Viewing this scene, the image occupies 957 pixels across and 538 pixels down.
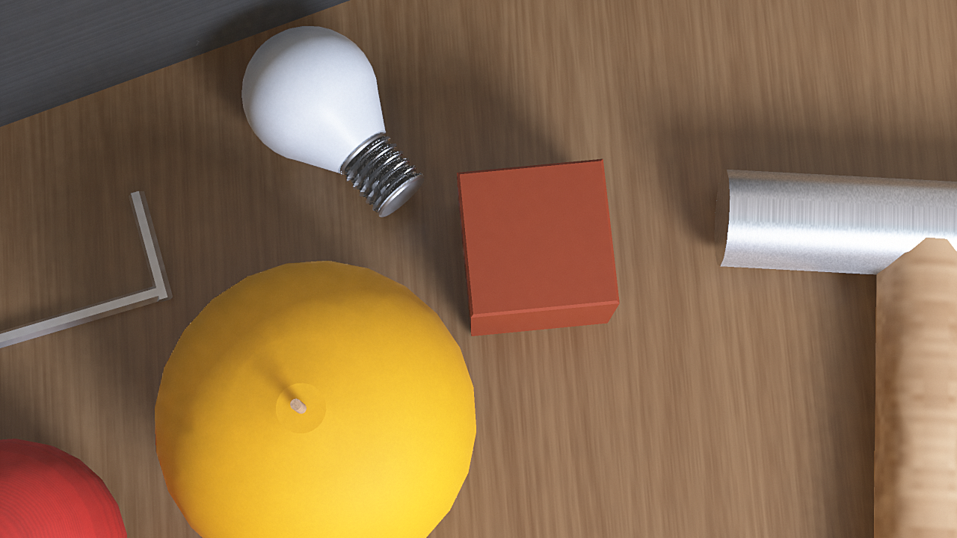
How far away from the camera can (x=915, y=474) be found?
0.402 meters

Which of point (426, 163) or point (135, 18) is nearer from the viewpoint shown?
point (135, 18)

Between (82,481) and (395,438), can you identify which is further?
(82,481)

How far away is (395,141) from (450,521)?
0.108 metres

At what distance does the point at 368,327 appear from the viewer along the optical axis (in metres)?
0.364

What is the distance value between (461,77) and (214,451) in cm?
14.2

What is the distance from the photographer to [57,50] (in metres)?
0.406

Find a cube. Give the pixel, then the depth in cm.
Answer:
(537, 247), 39.8 cm

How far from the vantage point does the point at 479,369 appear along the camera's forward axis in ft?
1.413

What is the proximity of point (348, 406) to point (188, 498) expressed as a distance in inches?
1.84

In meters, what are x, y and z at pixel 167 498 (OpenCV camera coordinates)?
(-0.085, 0.063, 0.424)

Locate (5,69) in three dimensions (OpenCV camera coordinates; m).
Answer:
(-0.123, -0.052, 0.405)

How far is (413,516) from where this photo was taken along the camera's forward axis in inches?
14.51

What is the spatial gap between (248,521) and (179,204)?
0.375 feet

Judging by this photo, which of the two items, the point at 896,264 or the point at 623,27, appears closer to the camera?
the point at 896,264

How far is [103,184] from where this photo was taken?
440mm

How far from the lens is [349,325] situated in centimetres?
36.3

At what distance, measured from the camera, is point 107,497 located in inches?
15.49
